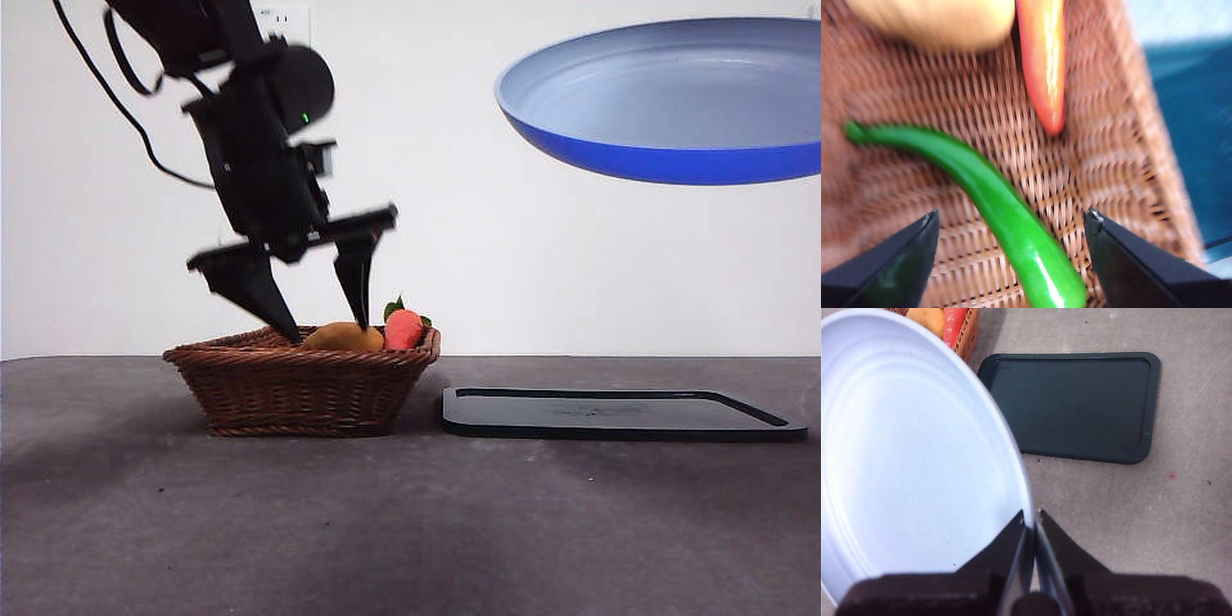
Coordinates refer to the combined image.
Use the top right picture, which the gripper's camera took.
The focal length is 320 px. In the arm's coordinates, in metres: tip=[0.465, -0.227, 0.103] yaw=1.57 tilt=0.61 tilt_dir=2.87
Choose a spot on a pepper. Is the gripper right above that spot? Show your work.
Pepper: at (995, 196)
Where the gripper would land: (999, 231)
Error right in the picture ≈ -0.003 m
Error up in the picture ≈ 0.018 m
Picture right, in the arm's axes = (cos(yaw), sin(yaw)) = (cos(1.57), sin(1.57)) = (0.001, 1.000)
Picture up, in the arm's axes = (-sin(yaw), cos(yaw)) = (-1.000, 0.001)
Move = error right × picture right + error up × picture up = -0.003 × (0.001, 1.000) + 0.018 × (-1.000, 0.001) = (-0.018, -0.003) m
New position = tip + move = (0.465, -0.227) + (-0.018, -0.003) = (0.447, -0.230) m
Distance to move = √((-0.018)² + (-0.003)²) = 0.018 m
Lined up (within 0.02 m)? 0.018 < 0.02, so yes
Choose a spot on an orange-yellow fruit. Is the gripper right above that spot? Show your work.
Orange-yellow fruit: at (931, 15)
Where the gripper would land: (999, 231)
Error right in the picture ≈ -0.039 m
Error up in the picture ≈ 0.110 m
Picture right, in the arm's axes = (cos(yaw), sin(yaw)) = (cos(1.57), sin(1.57)) = (0.001, 1.000)
Picture up, in the arm's axes = (-sin(yaw), cos(yaw)) = (-1.000, 0.001)
Move = error right × picture right + error up × picture up = -0.039 × (0.001, 1.000) + 0.110 × (-1.000, 0.001) = (-0.110, -0.039) m
New position = tip + move = (0.465, -0.227) + (-0.110, -0.039) = (0.355, -0.266) m
Distance to move = √((-0.110)² + (-0.039)²) = 0.117 m
Lined up (within 0.02 m)? 0.117 ≥ 0.02, so no
